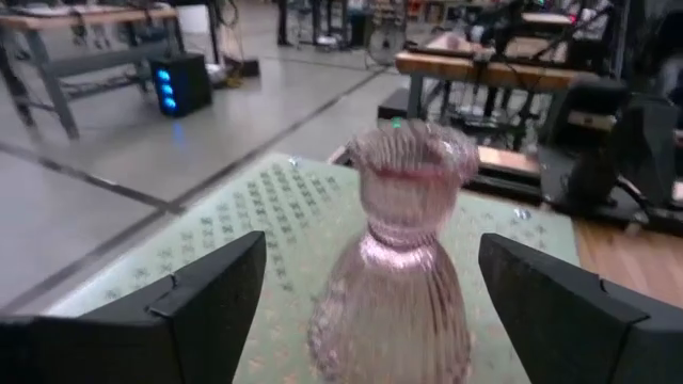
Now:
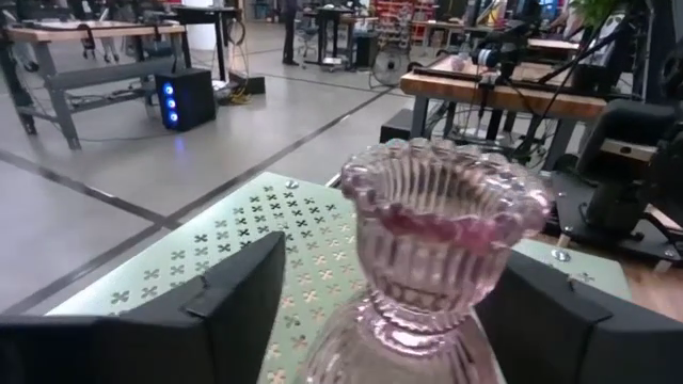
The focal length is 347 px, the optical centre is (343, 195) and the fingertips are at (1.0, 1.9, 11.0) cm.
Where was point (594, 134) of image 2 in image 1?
[562, 108]
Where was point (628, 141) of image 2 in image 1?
[590, 112]
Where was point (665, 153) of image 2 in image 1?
[620, 121]
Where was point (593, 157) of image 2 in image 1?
[561, 128]
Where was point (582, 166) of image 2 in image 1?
[552, 138]
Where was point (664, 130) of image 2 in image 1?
[620, 101]
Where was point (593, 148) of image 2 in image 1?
[561, 121]
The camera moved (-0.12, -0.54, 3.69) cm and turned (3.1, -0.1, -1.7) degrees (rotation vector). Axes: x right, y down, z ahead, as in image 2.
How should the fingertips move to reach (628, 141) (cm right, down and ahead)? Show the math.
In image 1: (590, 112)
Lens distortion: small
Corrected for the turn = (590, 112) rotated by (-3.1, 0.1, 1.7) degrees = (590, 139)
Disparity in x = 590 − 628 = -38 px
Pixels from centre = 590 − 343 = 247 px
Depth = (focal length × move right − pixels from centre × move ahead) ÷ disparity = (347 × (-0.12) − 247 × 3.69) ÷ (-38) = (-41.64 − 911.43) ÷ (-38) = -953.07 ÷ (-38) = 25.1 cm
Right of the camera ≈ 20.9 cm
Down from the camera ≈ -3.9 cm
Offset = (right, down, depth) − fingertips = (20.9, -3.9, 25.1) − (1.0, 1.9, 11.0) = (19.9, -5.8, 14.1) cm
Between the fingers? no
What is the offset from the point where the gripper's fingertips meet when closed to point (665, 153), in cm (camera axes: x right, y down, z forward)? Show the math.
In image 1: (620, 121)
Lens distortion: small
Corrected for the turn = (620, 121) rotated by (-3.1, 0.1, 1.7) degrees = (620, 148)
Disparity in x = 620 − 665 = -45 px
Pixels from centre = 620 − 343 = 277 px
Depth = (focal length × move right − pixels from centre × move ahead) ÷ disparity = (347 × (-0.12) − 277 × 3.69) ÷ (-45) = (-41.64 − 1022.13) ÷ (-45) = -1063.77 ÷ (-45) = 23.6 cm
Right of the camera ≈ 22.2 cm
Down from the camera ≈ -2.9 cm
Offset = (right, down, depth) − fingertips = (22.2, -2.9, 23.6) − (1.0, 1.9, 11.0) = (21.2, -4.8, 12.6) cm
Between the fingers? no
